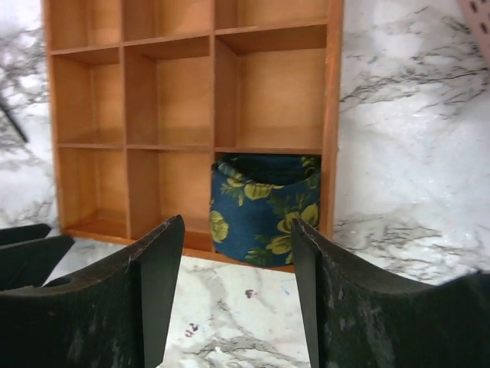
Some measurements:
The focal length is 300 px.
The span of the basket seen at column 261, row 192 from edge to edge is seven centimetres.
Measured from the camera, the basket seen at column 261, row 192 is eighteen centimetres away.
